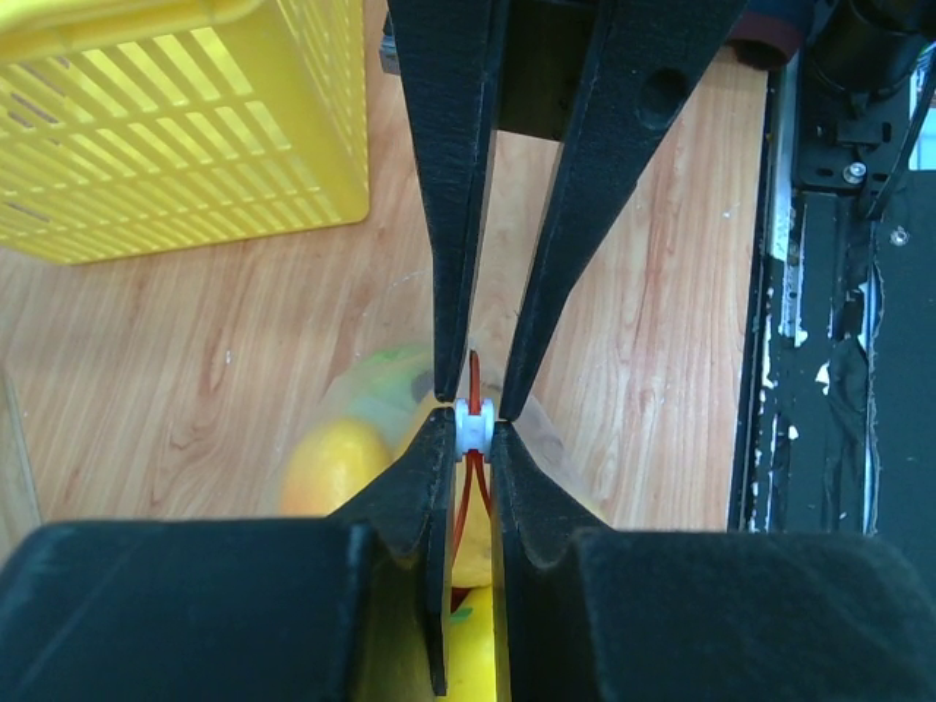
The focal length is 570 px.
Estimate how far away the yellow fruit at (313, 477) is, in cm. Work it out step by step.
Physical span ≈ 5.3 cm
Opposite edges: (279, 505), (375, 429)
Span in the image = √((375 − 279)² + (505 − 429)²) = 122 px
Distance from the camera = focal length × physical span / span in the image = 570 × 5.3 / 122 = 24.8 cm
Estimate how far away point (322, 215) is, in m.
0.40
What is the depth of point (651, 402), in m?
0.37
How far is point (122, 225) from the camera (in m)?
0.38
